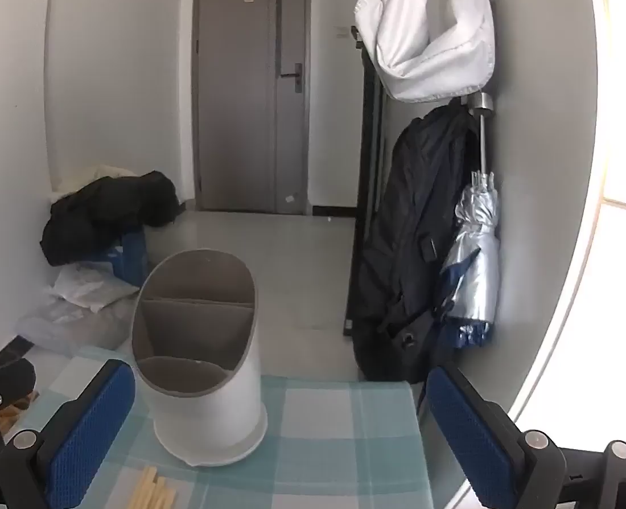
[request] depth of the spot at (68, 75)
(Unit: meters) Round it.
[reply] Looks like 1.04 meters.
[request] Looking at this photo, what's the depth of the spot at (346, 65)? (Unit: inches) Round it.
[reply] The spot at (346, 65) sits about 85 inches away.
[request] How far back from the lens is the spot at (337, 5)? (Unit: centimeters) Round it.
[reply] Around 197 centimeters.
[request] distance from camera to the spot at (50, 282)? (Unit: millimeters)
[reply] I'd say 1072 millimeters.
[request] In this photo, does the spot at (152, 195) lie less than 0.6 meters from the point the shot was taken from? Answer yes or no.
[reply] No.
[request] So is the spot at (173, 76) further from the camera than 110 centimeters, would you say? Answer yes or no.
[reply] Yes.
